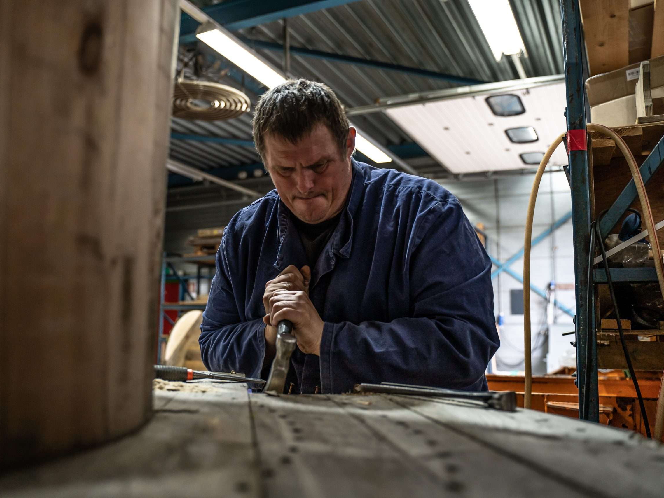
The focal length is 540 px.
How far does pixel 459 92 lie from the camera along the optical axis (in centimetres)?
570

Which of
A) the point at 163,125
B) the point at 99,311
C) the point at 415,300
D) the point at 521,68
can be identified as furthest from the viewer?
the point at 521,68

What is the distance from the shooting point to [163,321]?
11.1 metres

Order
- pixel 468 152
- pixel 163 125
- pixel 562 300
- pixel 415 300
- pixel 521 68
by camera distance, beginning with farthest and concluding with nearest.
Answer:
1. pixel 562 300
2. pixel 468 152
3. pixel 521 68
4. pixel 415 300
5. pixel 163 125

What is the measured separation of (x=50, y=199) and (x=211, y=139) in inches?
335

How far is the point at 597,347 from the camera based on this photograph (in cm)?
240

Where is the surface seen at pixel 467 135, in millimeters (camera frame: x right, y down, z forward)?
(1789, -1508, 7187)

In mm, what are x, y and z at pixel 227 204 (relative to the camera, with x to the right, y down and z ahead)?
(-2462, -1053, 12540)

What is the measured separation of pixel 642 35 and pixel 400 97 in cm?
316

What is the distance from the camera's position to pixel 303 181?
1706 millimetres

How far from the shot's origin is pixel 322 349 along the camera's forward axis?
4.90 ft

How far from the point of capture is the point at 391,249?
1.73 metres

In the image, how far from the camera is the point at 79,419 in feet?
1.84

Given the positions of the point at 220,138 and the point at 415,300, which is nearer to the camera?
the point at 415,300

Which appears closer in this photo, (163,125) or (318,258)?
(163,125)

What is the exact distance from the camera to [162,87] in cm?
69

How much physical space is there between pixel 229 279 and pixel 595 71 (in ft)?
8.13

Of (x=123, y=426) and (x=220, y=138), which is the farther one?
(x=220, y=138)

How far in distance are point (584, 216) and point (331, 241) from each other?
3.90ft

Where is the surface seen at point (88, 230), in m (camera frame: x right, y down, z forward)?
(-0.26, -0.02, 0.57)

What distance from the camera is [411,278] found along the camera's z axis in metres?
1.67

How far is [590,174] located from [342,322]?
56.1 inches

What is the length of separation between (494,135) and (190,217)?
819 cm
